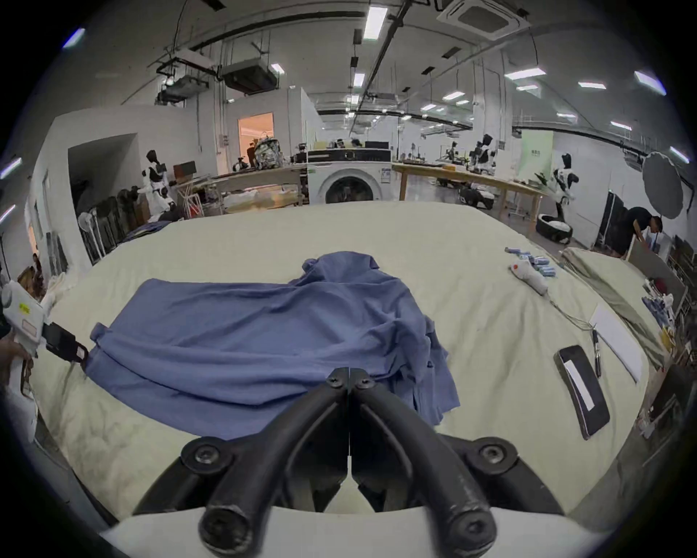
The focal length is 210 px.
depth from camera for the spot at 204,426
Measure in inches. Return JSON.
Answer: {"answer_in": 6.3}
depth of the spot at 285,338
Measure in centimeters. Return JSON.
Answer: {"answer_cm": 28.1}
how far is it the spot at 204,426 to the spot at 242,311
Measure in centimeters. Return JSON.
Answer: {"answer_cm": 19.8}
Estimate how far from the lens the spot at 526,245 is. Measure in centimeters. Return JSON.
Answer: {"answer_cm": 56.4}
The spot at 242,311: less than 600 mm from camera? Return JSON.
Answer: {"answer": true}
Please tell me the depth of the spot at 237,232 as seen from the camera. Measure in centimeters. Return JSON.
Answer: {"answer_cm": 65.8}
